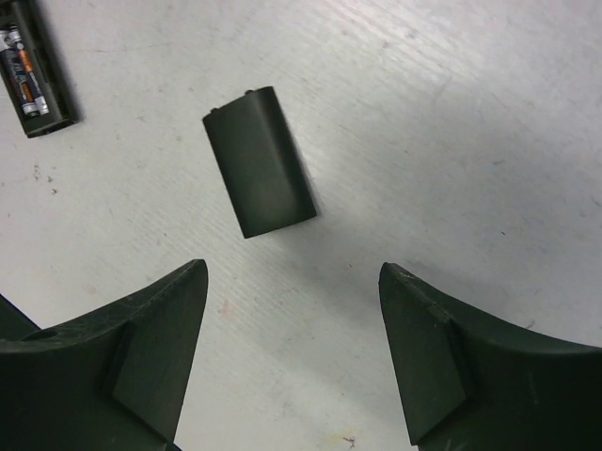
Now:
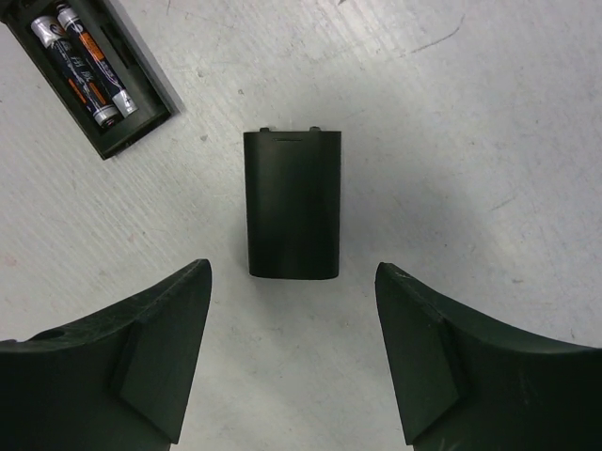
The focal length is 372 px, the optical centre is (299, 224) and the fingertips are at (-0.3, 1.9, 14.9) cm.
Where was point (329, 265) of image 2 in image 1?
[304, 205]
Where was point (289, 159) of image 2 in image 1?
[238, 125]
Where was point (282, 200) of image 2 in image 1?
[247, 163]
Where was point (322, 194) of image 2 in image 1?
[276, 145]
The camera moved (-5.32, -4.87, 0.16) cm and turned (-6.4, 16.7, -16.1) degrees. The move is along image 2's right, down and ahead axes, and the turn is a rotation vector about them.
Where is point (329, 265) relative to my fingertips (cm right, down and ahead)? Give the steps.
Same point in image 1: (304, 205)
Lens distortion: small
Without the rotation = (304, 205) rotated by (6.4, -16.7, 16.1) degrees = (205, 148)
Parallax in x = 205 − 329 = -124 px
Pixels from centre = 205 − 299 = -94 px
Depth = (focal length × move right − pixels from centre × move ahead) / parallax = (372 × (-5.32) − (-94) × 0.16) / (-124) = (-1979.04 − (-15.04)) / (-124) = -1964 / (-124) = 15.8 cm
Right of the camera = (x − centre x) × depth / focal length = (329 − 299) × 15.8 / 372 = 1.3 cm
Down from the camera = (y − centre y) × depth / focal length = (265 − 224) × 15.8 / 372 = 1.7 cm
From the fingertips = (right, down, depth) − fingertips = (1.3, 1.7, 15.8) − (-0.3, 1.9, 14.9) = (1.6, -0.2, 0.9) cm
Is that point where the fingertips would close? maybe
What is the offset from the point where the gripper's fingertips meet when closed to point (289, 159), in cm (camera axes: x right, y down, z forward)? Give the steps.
Same point in image 1: (238, 125)
Lens distortion: small
Without the rotation = (238, 125) rotated by (6.4, -16.7, 16.1) degrees = (155, 37)
Parallax in x = 155 − 289 = -134 px
Pixels from centre = 155 − 299 = -144 px
Depth = (focal length × move right − pixels from centre × move ahead) / parallax = (372 × (-5.32) − (-144) × 0.16) / (-134) = (-1979.04 − (-23.04)) / (-134) = -1956 / (-134) = 14.6 cm
Right of the camera = (x − centre x) × depth / focal length = (289 − 299) × 14.6 / 372 = -0.4 cm
Down from the camera = (y − centre y) × depth / focal length = (159 − 224) × 14.6 / 372 = -2.6 cm
From the fingertips = (right, down, depth) − fingertips = (-0.4, -2.6, 14.6) − (-0.3, 1.9, 14.9) = (-0.1, -4.5, -0.3) cm
Is that point where the fingertips would close? no
